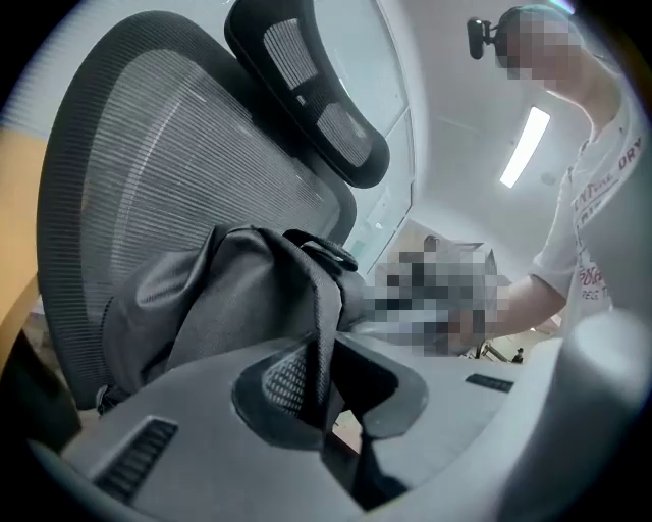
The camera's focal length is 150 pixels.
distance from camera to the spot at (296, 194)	0.27 m
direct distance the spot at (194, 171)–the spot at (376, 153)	0.31 m
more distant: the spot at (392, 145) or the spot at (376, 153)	The spot at (392, 145)
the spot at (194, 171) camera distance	0.14 m
